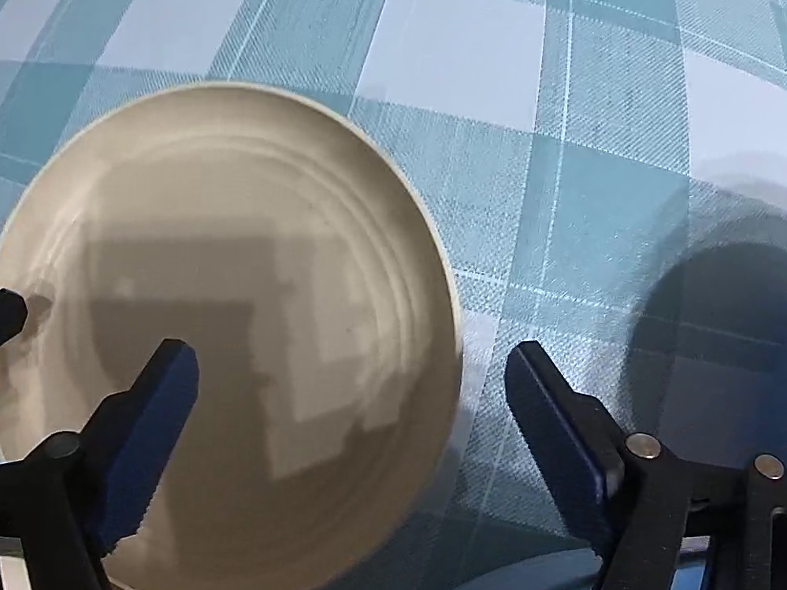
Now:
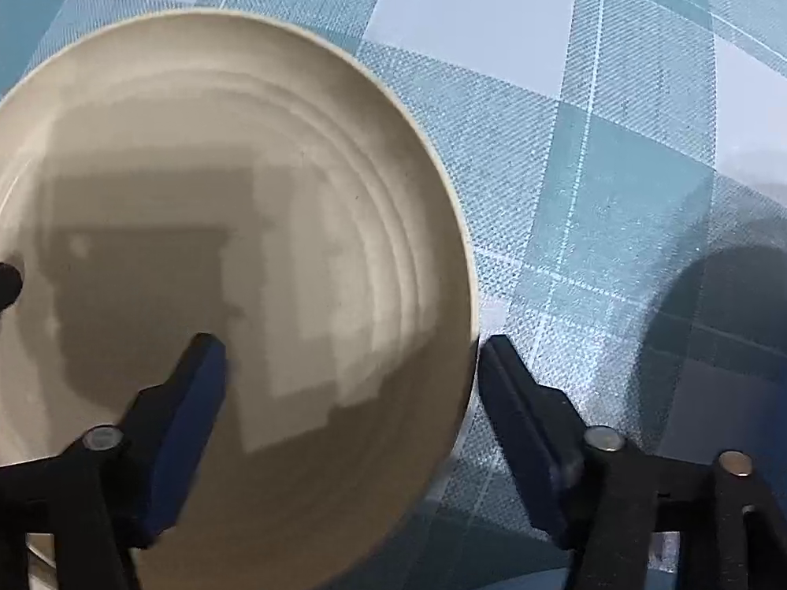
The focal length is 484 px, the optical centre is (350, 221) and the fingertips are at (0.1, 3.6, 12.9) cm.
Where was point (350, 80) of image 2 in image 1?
[343, 136]
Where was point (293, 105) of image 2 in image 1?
[295, 161]
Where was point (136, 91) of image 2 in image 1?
[162, 157]
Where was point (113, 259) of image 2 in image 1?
[152, 301]
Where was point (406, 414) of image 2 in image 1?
[407, 427]
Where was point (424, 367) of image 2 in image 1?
[420, 387]
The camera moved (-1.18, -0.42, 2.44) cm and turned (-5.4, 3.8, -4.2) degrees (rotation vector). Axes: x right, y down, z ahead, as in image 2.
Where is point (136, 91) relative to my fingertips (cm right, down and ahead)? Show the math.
Same point in image 1: (162, 157)
Lens distortion: too large to triangulate
Depth ≈ 15.4 cm
Right of the camera ≈ -7.5 cm
Down from the camera ≈ -4.6 cm
From the fingertips = (right, down, depth) - fingertips = (-7.5, -4.6, 15.4) - (0.1, 3.6, 12.9) = (-7.6, -8.2, 2.5) cm
Between the fingers? no
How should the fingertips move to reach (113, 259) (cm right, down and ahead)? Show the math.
Same point in image 1: (152, 301)
Lens distortion: too large to triangulate
Depth ≈ 15.2 cm
Right of the camera ≈ -8.1 cm
Down from the camera ≈ 1.3 cm
From the fingertips = (right, down, depth) - fingertips = (-8.1, 1.3, 15.2) - (0.1, 3.6, 12.9) = (-8.2, -2.3, 2.3) cm
Between the fingers? no
